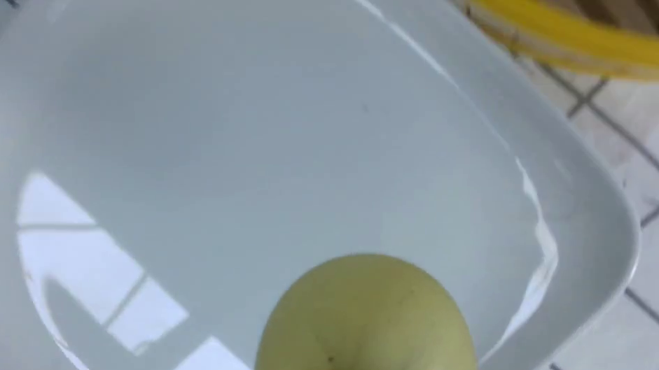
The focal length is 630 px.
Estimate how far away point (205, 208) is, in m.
0.276
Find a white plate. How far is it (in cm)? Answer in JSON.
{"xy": [182, 147], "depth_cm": 27.4}
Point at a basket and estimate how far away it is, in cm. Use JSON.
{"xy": [627, 38], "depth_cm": 18.7}
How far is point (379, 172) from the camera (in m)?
0.257
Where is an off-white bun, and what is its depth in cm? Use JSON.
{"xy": [366, 326], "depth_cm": 11.6}
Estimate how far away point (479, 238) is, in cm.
25.2
